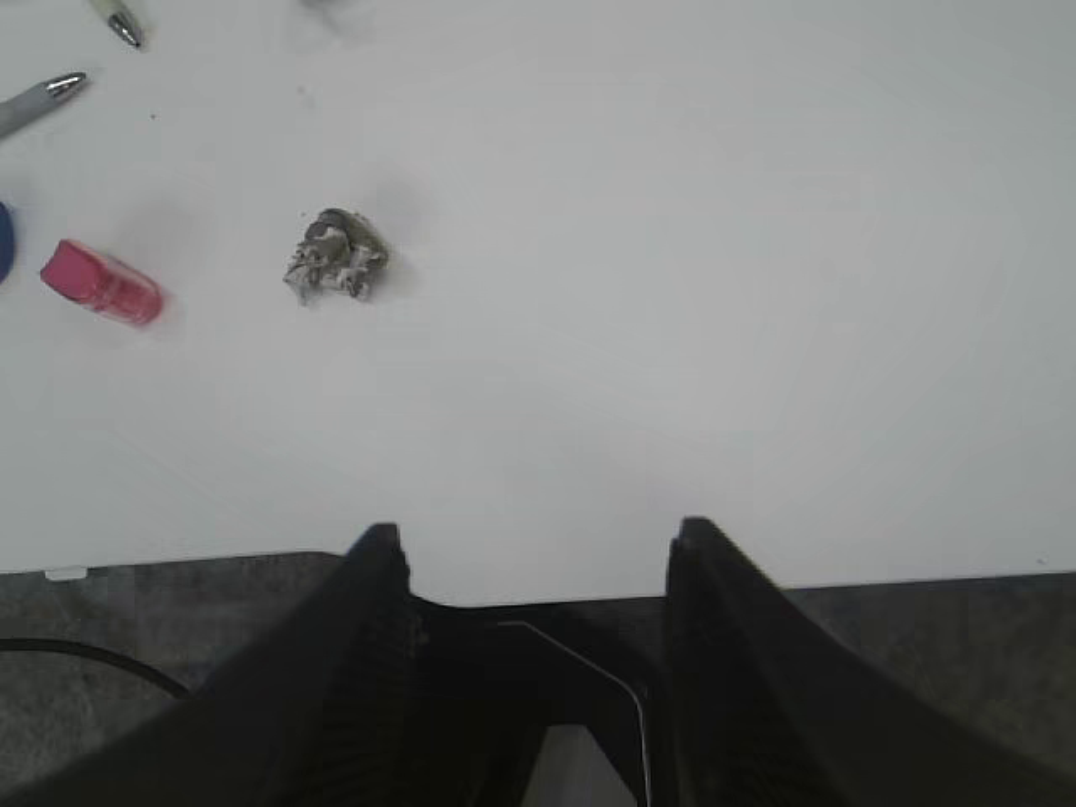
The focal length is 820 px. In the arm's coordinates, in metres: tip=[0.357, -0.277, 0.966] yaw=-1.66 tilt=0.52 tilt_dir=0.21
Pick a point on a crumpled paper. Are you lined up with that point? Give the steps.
Crumpled paper: at (338, 253)
Going straight down, the gripper lands at: (607, 477)
Gap right in the image ~ -0.099 m
Gap up in the image ~ 0.085 m
Image right, in the arm's axes = (cos(yaw), sin(yaw)) = (cos(-1.66), sin(-1.66)) = (-0.089, -0.996)
Image up, in the arm's axes = (-sin(yaw), cos(yaw)) = (0.996, -0.089)
Move = gap right * image right + gap up * image up = -0.099 * (-0.089, -0.996) + 0.085 * (0.996, -0.089) = (0.093, 0.091) m
Target = tip + move = (0.357, -0.277) + (0.093, 0.091) = (0.450, -0.186) m
Distance to move = sqrt(0.093**2 + 0.091**2) = 0.130 m
Lined up (within 0.02 m)? 0.130 >= 0.02, so no
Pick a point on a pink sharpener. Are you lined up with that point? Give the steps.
Pink sharpener: at (106, 283)
Going straight down, the gripper lands at: (607, 477)
Gap right in the image ~ -0.186 m
Gap up in the image ~ 0.074 m
Image right, in the arm's axes = (cos(yaw), sin(yaw)) = (cos(-1.66), sin(-1.66)) = (-0.089, -0.996)
Image up, in the arm's axes = (-sin(yaw), cos(yaw)) = (0.996, -0.089)
Move = gap right * image right + gap up * image up = -0.186 * (-0.089, -0.996) + 0.074 * (0.996, -0.089) = (0.090, 0.179) m
Target = tip + move = (0.357, -0.277) + (0.090, 0.179) = (0.447, -0.098) m
Distance to move = sqrt(0.090**2 + 0.179**2) = 0.200 m
Lined up (within 0.02 m)? 0.200 >= 0.02, so no
